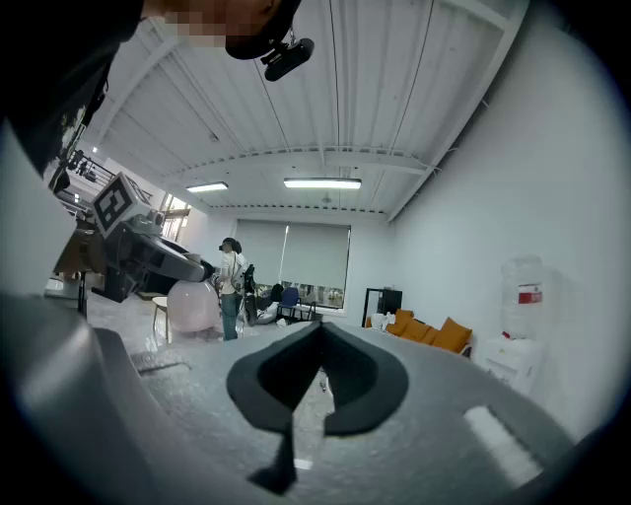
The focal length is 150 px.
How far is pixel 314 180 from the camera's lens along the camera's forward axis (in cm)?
225.0

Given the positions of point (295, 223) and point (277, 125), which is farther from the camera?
point (295, 223)

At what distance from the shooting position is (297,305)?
3598 mm

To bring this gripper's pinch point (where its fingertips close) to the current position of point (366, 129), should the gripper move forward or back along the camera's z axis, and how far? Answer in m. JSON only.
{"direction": "forward", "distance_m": 1.489}

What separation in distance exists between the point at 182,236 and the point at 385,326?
728.9 cm

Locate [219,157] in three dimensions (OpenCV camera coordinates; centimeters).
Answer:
(-192.0, -172.0, 226.0)

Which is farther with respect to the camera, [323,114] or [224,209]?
[224,209]

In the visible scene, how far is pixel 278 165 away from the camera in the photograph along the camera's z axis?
7.230 ft

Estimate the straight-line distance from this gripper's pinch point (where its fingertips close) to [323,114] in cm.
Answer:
217.0

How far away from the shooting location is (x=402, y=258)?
3.034 metres

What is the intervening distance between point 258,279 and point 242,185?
2717 mm

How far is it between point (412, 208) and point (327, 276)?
105.66 inches

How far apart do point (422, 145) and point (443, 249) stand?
1485mm

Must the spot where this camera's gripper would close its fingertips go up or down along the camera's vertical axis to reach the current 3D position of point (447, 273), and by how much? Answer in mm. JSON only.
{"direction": "down", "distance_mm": 290}

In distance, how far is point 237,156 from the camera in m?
2.258

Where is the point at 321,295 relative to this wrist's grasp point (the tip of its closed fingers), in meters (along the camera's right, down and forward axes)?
(0.073, 1.289, 3.870)

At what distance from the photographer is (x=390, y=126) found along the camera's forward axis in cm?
146.1

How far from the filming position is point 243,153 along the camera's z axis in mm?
2179

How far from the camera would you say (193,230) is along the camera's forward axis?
4628 mm

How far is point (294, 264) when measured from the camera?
422.6 cm

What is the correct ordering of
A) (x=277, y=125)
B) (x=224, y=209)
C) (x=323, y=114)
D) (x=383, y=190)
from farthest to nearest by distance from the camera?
1. (x=224, y=209)
2. (x=383, y=190)
3. (x=277, y=125)
4. (x=323, y=114)

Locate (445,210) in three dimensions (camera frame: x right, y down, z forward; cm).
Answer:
(174.2, -50.5, 165.9)

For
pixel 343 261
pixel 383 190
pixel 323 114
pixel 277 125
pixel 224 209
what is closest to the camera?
pixel 323 114

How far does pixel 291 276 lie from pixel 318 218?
72.99 inches

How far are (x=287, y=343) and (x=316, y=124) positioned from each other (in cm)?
217.8

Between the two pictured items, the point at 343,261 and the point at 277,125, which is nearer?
the point at 277,125

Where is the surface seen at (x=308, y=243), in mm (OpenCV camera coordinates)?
(-332, -113, 4276)
